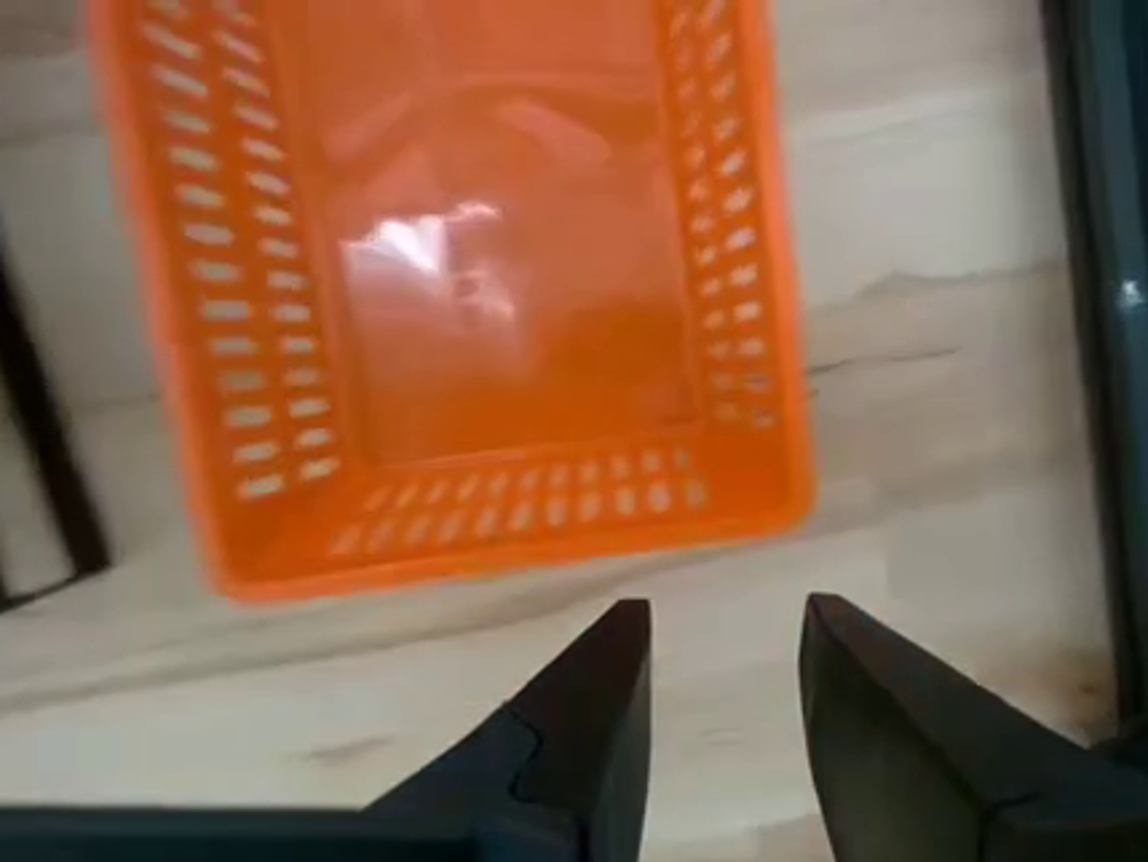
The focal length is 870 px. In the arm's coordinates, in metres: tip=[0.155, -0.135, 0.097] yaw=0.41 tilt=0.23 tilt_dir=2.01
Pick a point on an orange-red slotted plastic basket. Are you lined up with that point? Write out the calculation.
Orange-red slotted plastic basket: at (458, 269)
Spot straight below the gripper: (702, 544)
Error right in the image ≈ -0.057 m
Error up in the image ≈ 0.057 m
Image right, in the arm's axes = (cos(yaw), sin(yaw)) = (cos(0.41), sin(0.41)) = (0.917, 0.399)
Image up, in the arm's axes = (-sin(yaw), cos(yaw)) = (-0.399, 0.917)
Move = error right × image right + error up × image up = -0.057 × (0.917, 0.399) + 0.057 × (-0.399, 0.917) = (-0.075, 0.030) m
Goal = tip + move = (0.155, -0.135) + (-0.075, 0.030) = (0.080, -0.105) m
Distance to move = √((-0.075)² + 0.030²) = 0.081 m
Lined up (within 0.02 m)? 0.081 ≥ 0.02, so no
